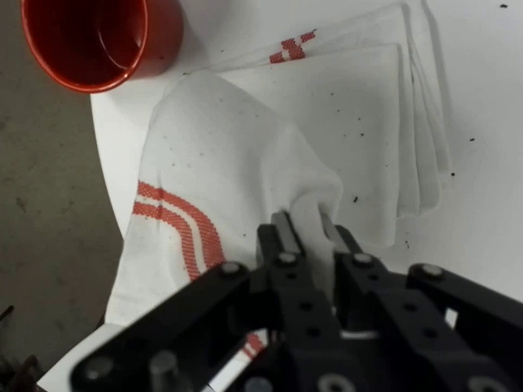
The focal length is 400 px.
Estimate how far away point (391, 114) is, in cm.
29.4
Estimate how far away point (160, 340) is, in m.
0.091
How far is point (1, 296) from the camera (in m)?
1.497
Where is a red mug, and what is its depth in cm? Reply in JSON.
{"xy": [103, 42], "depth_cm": 33.2}
